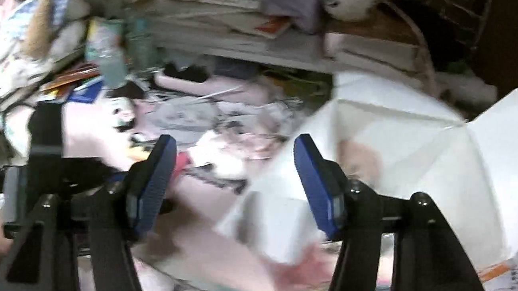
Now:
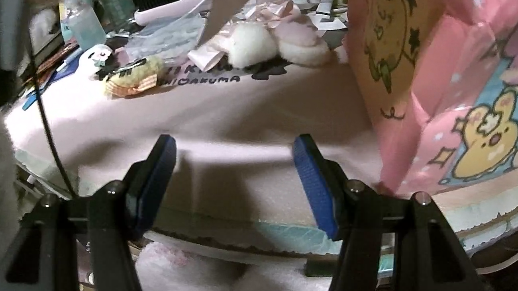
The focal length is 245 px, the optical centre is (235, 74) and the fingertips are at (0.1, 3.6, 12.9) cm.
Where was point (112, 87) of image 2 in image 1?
[133, 155]
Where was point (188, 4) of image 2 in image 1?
[205, 89]
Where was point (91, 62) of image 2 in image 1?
[115, 117]
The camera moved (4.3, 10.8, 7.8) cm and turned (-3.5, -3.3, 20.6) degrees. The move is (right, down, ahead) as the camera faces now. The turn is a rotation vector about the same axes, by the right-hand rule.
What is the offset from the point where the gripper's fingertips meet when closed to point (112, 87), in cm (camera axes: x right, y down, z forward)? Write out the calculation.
Same point in image 1: (133, 155)
Lens distortion: too large to triangulate
Depth by eye ≈ 20.5 cm
Right of the camera ≈ -11.3 cm
Down from the camera ≈ 1.2 cm
From the fingertips = (right, down, depth) - fingertips = (-11.3, 1.2, 20.5) - (0.1, 3.6, 12.9) = (-11.4, -2.4, 7.6) cm
If I closed now, would that point be between the fingertips? no
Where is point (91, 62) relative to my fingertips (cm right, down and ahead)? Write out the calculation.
Same point in image 1: (115, 117)
Lens distortion: too large to triangulate
Depth by eye ≈ 24.5 cm
Right of the camera ≈ -16.6 cm
Down from the camera ≈ -1.4 cm
From the fingertips = (right, down, depth) - fingertips = (-16.6, -1.4, 24.5) - (0.1, 3.6, 12.9) = (-16.7, -5.0, 11.6) cm
If I closed now, would that point be between the fingertips? no
